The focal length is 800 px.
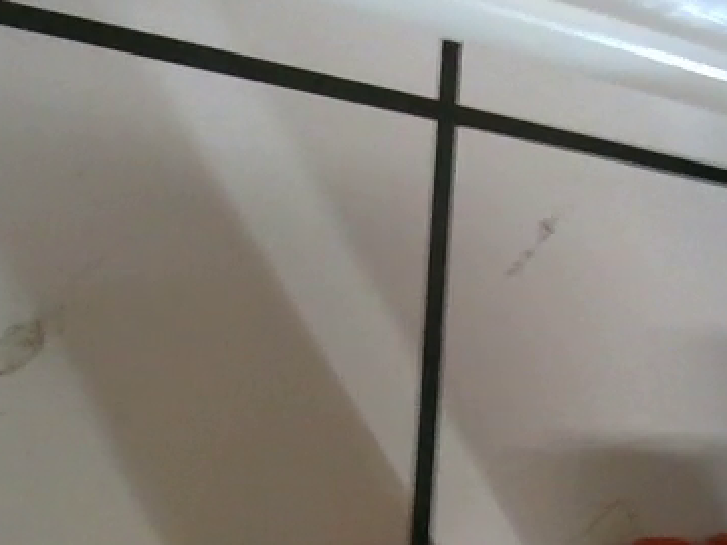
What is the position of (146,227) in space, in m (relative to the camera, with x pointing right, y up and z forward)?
(-0.032, 0.007, 0.123)

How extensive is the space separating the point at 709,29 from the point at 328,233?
0.065 metres

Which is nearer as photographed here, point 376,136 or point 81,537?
point 81,537

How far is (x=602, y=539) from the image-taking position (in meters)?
0.134

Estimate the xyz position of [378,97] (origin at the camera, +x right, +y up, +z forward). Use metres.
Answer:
(0.003, 0.029, 0.139)

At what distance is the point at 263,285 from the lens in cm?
12.7

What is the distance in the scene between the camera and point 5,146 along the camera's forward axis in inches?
4.73

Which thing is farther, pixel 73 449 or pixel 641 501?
pixel 641 501

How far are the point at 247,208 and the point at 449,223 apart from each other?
1.35 inches

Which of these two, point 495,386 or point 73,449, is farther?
point 495,386

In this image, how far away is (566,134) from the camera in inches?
5.86

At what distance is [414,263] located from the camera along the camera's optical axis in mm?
135

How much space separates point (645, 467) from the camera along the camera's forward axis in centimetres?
13.9

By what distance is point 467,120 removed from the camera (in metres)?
0.143

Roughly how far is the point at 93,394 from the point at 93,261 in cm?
2.0

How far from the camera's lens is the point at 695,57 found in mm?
120

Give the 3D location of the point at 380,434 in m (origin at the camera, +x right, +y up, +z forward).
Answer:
(0.003, -0.026, 0.127)

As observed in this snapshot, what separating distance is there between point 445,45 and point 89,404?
0.085 metres

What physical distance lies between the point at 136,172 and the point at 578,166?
0.255 ft

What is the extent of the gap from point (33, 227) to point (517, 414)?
0.267 feet

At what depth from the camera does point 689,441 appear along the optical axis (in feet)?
0.470
